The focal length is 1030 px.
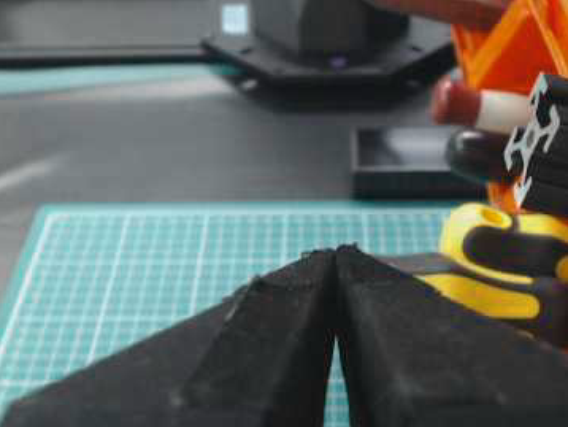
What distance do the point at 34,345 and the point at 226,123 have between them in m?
0.209

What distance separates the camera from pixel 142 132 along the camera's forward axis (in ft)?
2.085

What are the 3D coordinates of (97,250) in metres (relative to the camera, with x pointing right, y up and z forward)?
(-0.098, -0.019, 0.545)

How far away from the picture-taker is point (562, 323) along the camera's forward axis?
0.299m

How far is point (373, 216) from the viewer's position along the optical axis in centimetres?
55.7

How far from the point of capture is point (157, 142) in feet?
2.056

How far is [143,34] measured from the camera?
2.461 feet

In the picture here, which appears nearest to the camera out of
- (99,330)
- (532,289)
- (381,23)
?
(532,289)

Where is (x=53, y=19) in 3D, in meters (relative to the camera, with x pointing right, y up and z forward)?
(-0.171, 0.143, 0.774)

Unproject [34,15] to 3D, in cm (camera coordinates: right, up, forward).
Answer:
(-18.7, 14.8, 78.2)

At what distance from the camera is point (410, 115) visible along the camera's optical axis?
25.18 inches

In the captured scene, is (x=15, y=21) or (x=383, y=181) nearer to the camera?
(x=383, y=181)

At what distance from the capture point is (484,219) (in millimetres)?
319

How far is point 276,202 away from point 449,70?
0.182 m

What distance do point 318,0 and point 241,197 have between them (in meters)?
0.138

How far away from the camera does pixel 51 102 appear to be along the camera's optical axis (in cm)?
66.9

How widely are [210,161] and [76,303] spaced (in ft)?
0.449

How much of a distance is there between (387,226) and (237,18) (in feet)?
0.764

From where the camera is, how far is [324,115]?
2.111ft

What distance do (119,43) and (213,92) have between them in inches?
4.29

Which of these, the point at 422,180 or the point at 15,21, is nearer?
the point at 422,180

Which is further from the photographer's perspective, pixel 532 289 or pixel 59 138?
pixel 59 138

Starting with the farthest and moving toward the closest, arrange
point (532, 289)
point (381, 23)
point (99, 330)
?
point (381, 23), point (99, 330), point (532, 289)
